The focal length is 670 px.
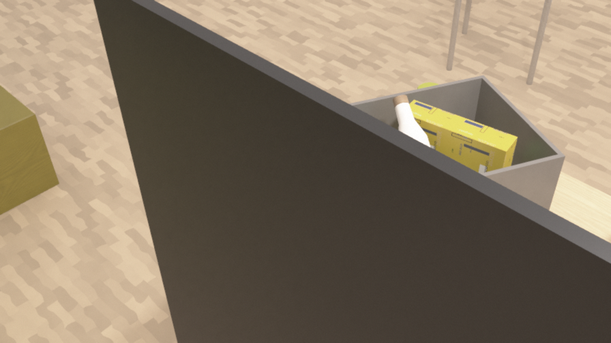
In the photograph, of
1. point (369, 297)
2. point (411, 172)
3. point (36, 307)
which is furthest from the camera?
point (36, 307)

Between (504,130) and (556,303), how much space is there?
896 mm

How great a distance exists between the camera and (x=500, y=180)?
48.61 inches

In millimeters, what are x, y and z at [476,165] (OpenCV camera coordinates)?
(334, -11, 1308)

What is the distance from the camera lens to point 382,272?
0.746 meters

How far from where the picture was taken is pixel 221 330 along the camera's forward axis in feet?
4.038

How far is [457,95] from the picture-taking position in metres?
1.470

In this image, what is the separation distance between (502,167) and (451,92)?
0.255m

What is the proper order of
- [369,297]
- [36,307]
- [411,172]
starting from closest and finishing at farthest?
[411,172] → [369,297] → [36,307]

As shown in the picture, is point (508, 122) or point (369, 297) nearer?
point (369, 297)

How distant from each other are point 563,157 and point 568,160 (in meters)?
1.579

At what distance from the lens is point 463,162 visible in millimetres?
1324

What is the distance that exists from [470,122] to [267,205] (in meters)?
0.601

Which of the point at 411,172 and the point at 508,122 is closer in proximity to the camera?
the point at 411,172

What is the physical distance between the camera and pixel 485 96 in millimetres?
1465

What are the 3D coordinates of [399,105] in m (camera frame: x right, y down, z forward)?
(0.186, -0.132, 1.324)

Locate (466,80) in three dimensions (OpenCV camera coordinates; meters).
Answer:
(0.350, -0.198, 1.454)

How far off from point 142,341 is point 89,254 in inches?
17.84

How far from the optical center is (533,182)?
1271 millimetres

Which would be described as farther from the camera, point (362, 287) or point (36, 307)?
point (36, 307)

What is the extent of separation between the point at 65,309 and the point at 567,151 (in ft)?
6.642

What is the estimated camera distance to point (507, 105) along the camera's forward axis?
1.389 meters

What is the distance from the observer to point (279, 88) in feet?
2.362
